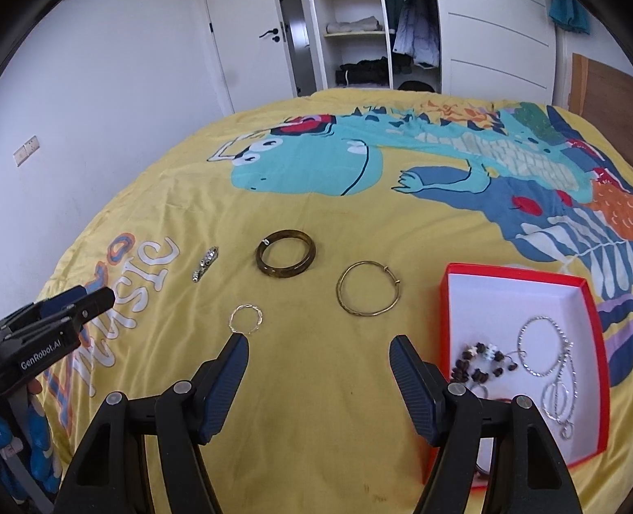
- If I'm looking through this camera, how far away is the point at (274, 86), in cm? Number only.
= 154.2
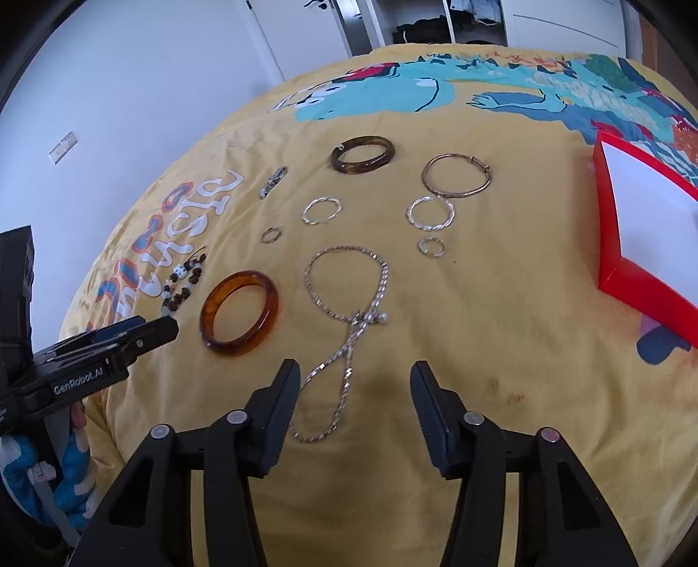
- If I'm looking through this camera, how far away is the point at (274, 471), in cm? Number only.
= 13.0
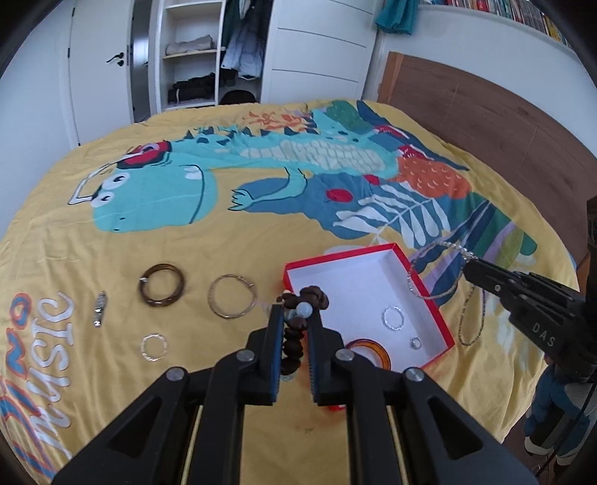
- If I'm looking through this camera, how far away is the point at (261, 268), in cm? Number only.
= 35.4
